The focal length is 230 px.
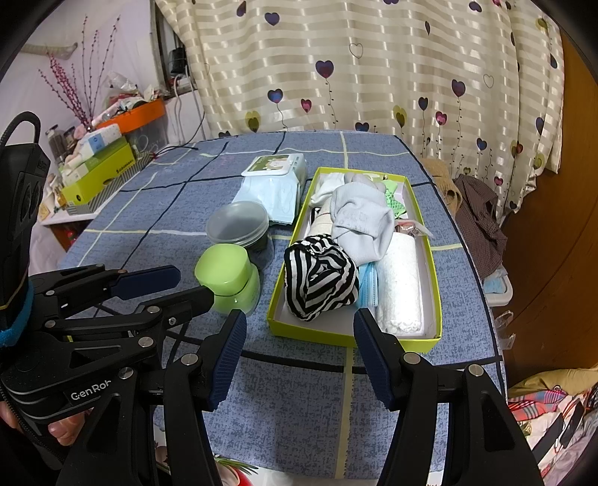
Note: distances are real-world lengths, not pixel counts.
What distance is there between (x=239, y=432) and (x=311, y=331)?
0.108 metres

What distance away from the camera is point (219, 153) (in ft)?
1.831

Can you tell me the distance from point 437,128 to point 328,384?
32.57 inches

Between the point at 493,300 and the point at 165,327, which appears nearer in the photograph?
the point at 165,327

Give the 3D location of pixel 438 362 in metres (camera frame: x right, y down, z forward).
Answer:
(0.131, 0.102, 0.169)

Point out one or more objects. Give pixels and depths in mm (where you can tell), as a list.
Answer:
- white towel (402, 284): 198 mm
- blue checked table (284, 393): 168 mm
- lime box (351, 342)
- striped curtain (374, 67): 493 mm
- striped cloth (320, 277): 196 mm
- grey sock (363, 224): 195 mm

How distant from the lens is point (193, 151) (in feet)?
1.973

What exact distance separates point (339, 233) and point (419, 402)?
163 millimetres

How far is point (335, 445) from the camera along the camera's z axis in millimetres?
132

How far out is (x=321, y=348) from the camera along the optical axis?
0.636 ft

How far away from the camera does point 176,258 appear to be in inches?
11.38

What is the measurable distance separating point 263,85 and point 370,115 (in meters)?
0.348

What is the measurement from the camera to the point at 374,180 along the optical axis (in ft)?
1.080

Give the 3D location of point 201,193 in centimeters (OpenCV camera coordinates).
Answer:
(-18.9, -11.9, 41.1)

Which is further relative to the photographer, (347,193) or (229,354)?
(347,193)

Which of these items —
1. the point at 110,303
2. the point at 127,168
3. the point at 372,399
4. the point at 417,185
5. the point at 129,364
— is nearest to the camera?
the point at 129,364

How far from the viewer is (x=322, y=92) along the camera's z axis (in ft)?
1.992

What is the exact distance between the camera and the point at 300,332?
0.188 m
